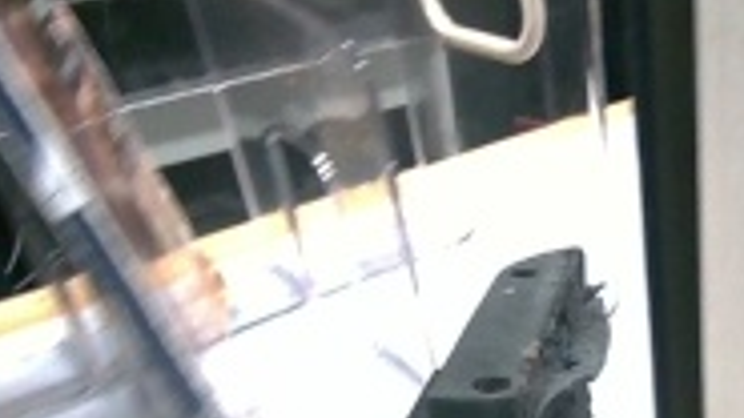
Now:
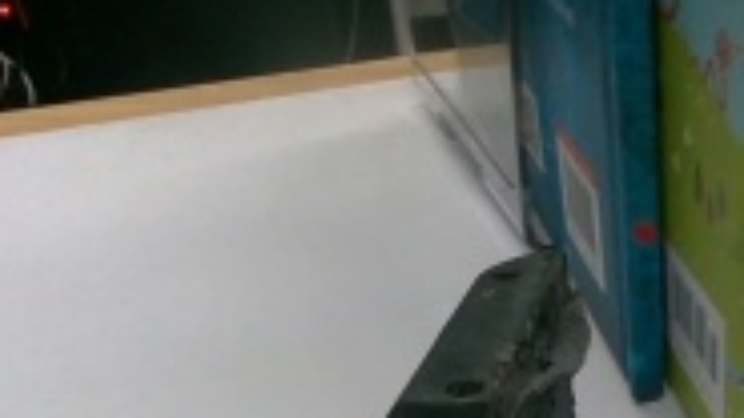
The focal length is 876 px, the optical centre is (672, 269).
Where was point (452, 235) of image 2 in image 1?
out of view
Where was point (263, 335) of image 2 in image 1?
out of view
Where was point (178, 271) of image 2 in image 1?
out of view
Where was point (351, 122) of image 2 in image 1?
out of view
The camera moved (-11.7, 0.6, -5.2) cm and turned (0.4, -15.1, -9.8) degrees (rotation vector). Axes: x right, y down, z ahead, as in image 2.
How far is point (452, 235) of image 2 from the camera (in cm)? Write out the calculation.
Match in image 1: out of view, so can't triangulate
Depth by eye: about 33.9 cm
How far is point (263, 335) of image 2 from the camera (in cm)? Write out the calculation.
Match in image 1: out of view, so can't triangulate
Depth by eye: about 28.2 cm
